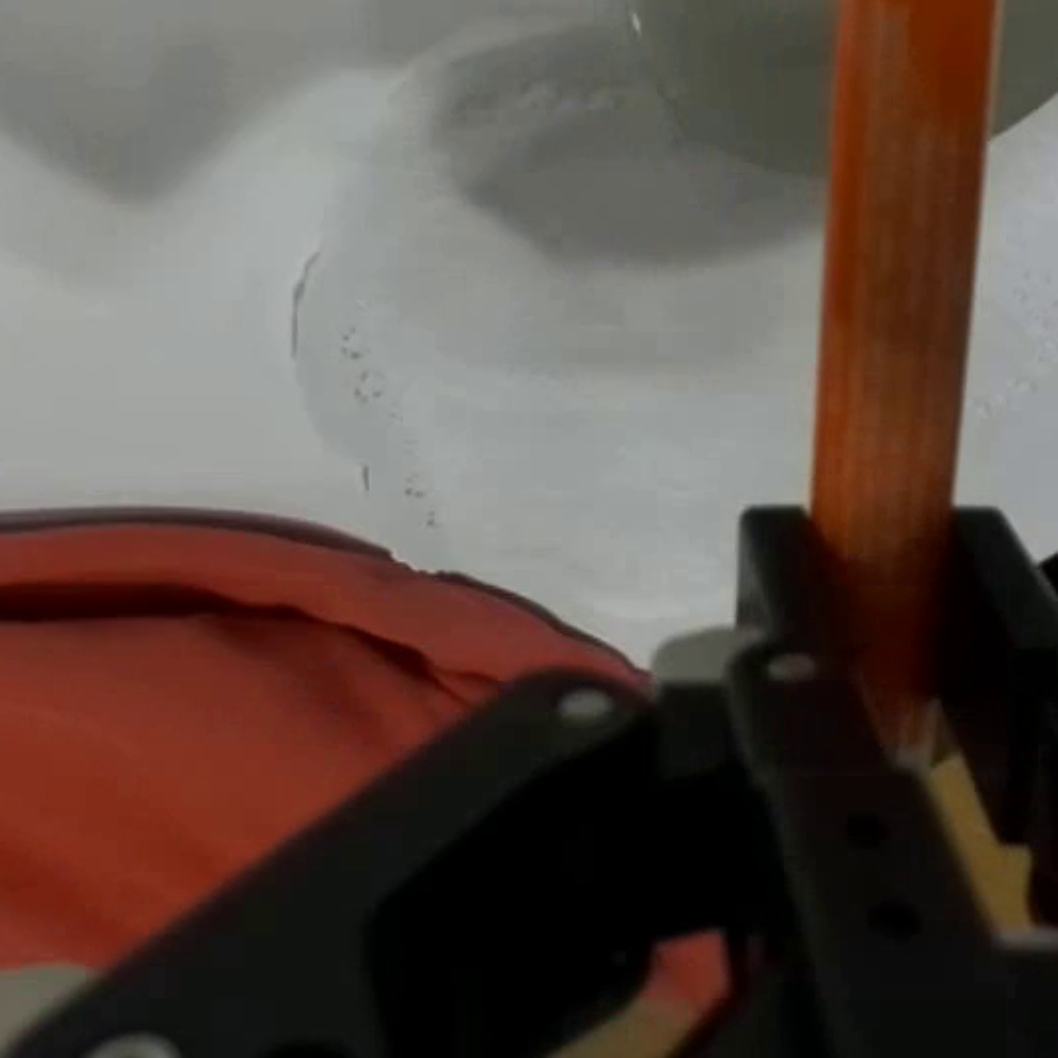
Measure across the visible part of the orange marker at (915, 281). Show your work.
Real size ~ 1.5 cm
Edge pixels: (825, 275), (974, 286)
Size in pixels = sqrt((974 - 825)**2 + (286 - 275)**2) = 149 px
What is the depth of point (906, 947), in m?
0.086
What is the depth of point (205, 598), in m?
0.484
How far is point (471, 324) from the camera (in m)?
0.420
